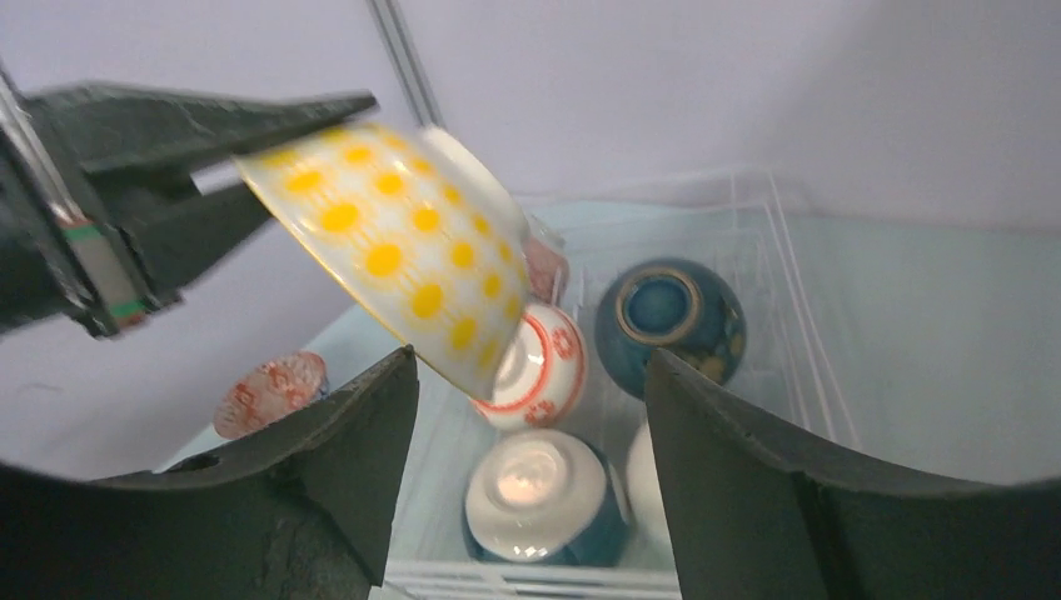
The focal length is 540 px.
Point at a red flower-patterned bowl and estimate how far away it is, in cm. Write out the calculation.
Location: (539, 381)
Opposite edges: (507, 431), (573, 319)
Apparent size = √((573 - 507)² + (431 - 319)²) = 130 px
Physical size ≈ 10.4 cm
Distance from the camera = focal length × physical size / apparent size = 540 × 10.4 / 130 = 43.2 cm
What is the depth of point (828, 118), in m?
0.550
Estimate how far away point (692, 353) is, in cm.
39.0
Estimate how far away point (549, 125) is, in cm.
76.0
